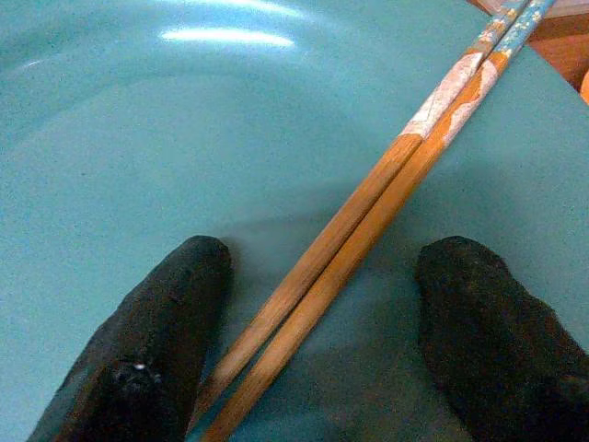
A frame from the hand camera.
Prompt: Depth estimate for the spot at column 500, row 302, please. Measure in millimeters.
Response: 68 mm

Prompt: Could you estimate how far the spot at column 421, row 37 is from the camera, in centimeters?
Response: 12.0 cm

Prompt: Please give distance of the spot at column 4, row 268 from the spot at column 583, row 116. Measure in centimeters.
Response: 17.1 cm

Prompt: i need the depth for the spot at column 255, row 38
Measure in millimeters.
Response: 128 mm

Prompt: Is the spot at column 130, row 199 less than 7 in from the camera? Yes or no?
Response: Yes

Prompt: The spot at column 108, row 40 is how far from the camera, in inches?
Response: 5.0 in

